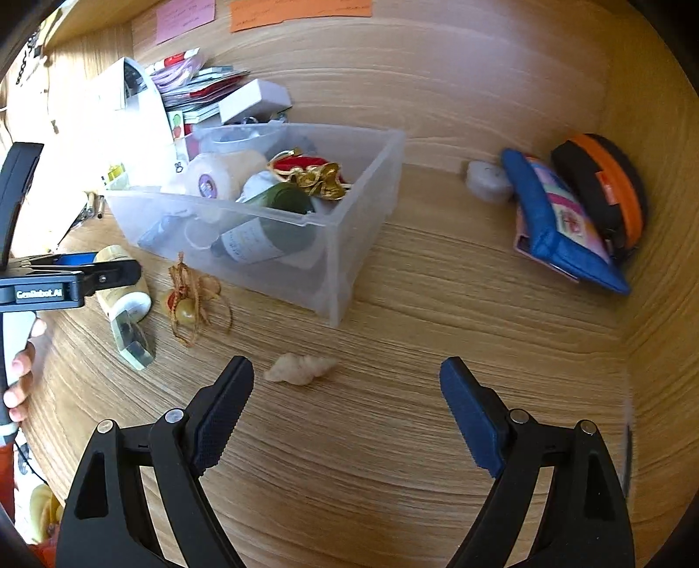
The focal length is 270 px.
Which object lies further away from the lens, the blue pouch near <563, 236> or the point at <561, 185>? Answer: point at <561, 185>
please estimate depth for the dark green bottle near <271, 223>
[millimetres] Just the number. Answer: 122
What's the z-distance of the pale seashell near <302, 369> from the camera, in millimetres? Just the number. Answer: 138
